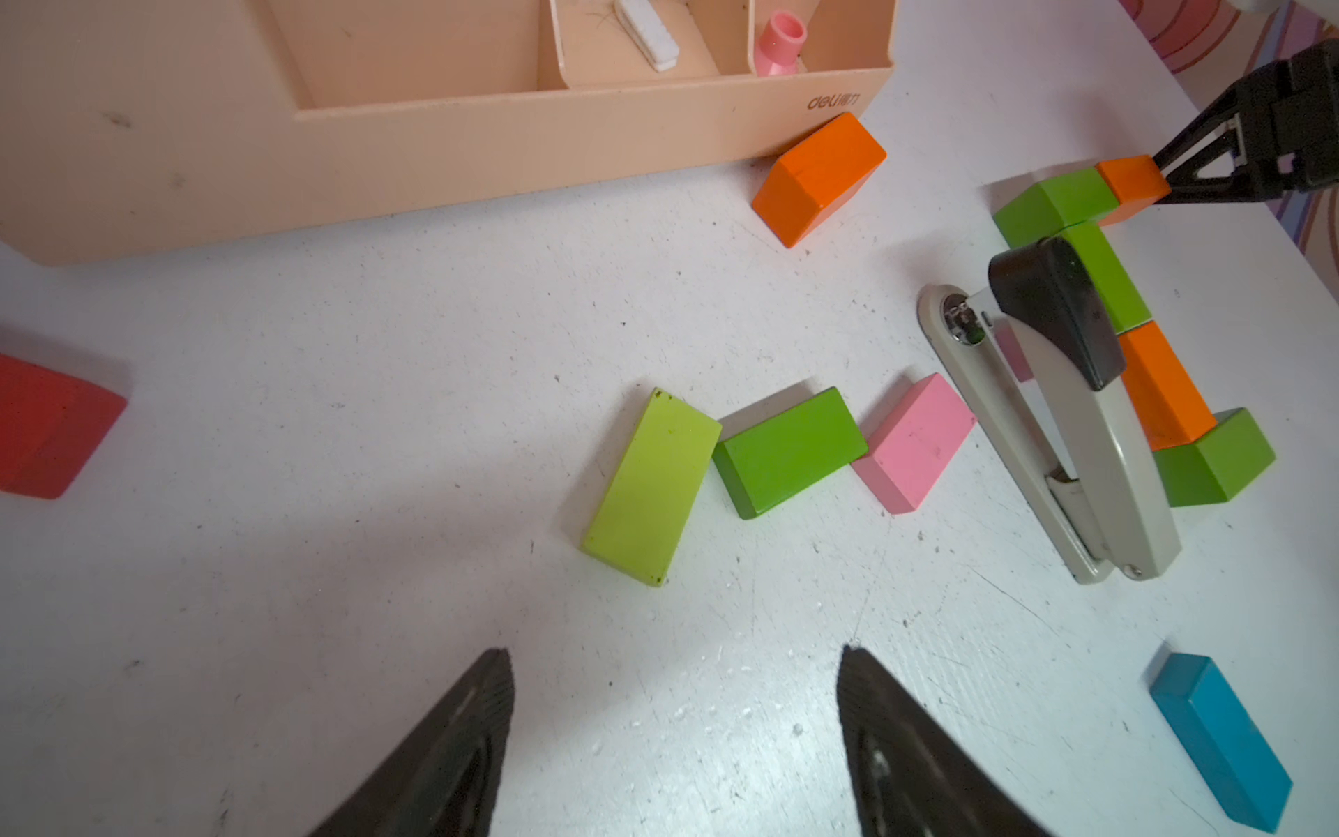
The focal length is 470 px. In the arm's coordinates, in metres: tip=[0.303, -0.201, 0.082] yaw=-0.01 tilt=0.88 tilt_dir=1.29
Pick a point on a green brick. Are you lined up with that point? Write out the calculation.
Green brick: at (806, 443)
Going straight down, the gripper lands at: (611, 648)
Gap right in the picture: about 0.070 m
Gap up in the picture: about 0.068 m
Picture right, in the arm's axes = (cos(yaw), sin(yaw)) = (cos(-0.01), sin(-0.01)) = (1.000, -0.010)
Picture up, in the arm's axes = (-sin(yaw), cos(yaw)) = (0.010, 1.000)
Move = gap right * picture right + gap up * picture up = 0.070 * (1.000, -0.010) + 0.068 * (0.010, 1.000) = (0.071, 0.067) m
Target = tip + move = (0.303, -0.201) + (0.071, 0.067) = (0.374, -0.134) m
Length of the move = sqrt(0.071^2 + 0.067^2) = 0.098 m
Lined up (within 0.02 m)? 0.098 >= 0.02, so no
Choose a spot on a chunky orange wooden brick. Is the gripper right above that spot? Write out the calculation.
Chunky orange wooden brick: at (820, 172)
Going straight down, the gripper lands at: (611, 648)
Gap right in the picture: about 0.079 m
Gap up in the picture: about 0.181 m
Picture right, in the arm's axes = (cos(yaw), sin(yaw)) = (cos(-0.01), sin(-0.01)) = (1.000, -0.010)
Picture up, in the arm's axes = (-sin(yaw), cos(yaw)) = (0.010, 1.000)
Move = gap right * picture right + gap up * picture up = 0.079 * (1.000, -0.010) + 0.181 * (0.010, 1.000) = (0.081, 0.180) m
Target = tip + move = (0.303, -0.201) + (0.081, 0.180) = (0.384, -0.021) m
Length of the move = sqrt(0.081^2 + 0.180^2) = 0.197 m
Lined up (within 0.02 m)? 0.197 >= 0.02, so no
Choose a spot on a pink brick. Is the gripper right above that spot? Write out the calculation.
Pink brick: at (918, 437)
Going straight down, the gripper lands at: (611, 648)
Gap right in the picture: about 0.125 m
Gap up in the picture: about 0.074 m
Picture right, in the arm's axes = (cos(yaw), sin(yaw)) = (cos(-0.01), sin(-0.01)) = (1.000, -0.010)
Picture up, in the arm's axes = (-sin(yaw), cos(yaw)) = (0.010, 1.000)
Move = gap right * picture right + gap up * picture up = 0.125 * (1.000, -0.010) + 0.074 * (0.010, 1.000) = (0.126, 0.073) m
Target = tip + move = (0.303, -0.201) + (0.126, 0.073) = (0.429, -0.128) m
Length of the move = sqrt(0.126^2 + 0.073^2) = 0.146 m
Lined up (within 0.02 m)? 0.146 >= 0.02, so no
